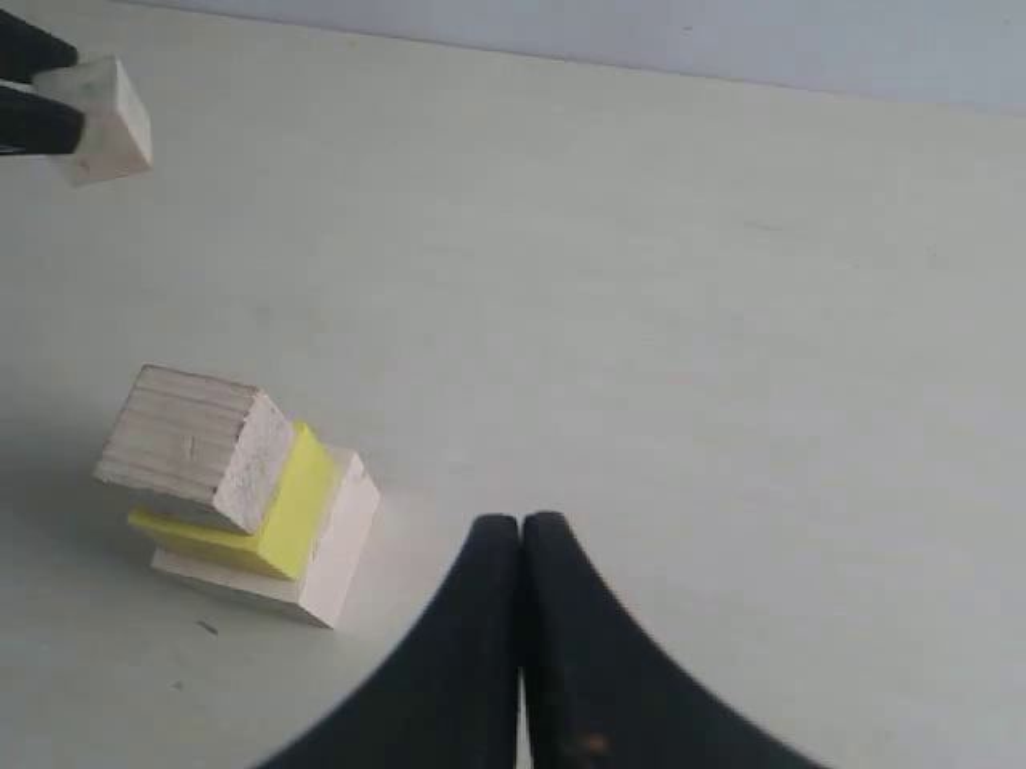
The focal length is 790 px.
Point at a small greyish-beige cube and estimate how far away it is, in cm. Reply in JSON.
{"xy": [201, 444], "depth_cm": 30.3}
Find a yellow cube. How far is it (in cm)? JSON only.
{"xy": [276, 551], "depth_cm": 35.6}
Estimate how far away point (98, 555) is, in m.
0.473
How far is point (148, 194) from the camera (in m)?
0.599
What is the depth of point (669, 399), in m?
0.509
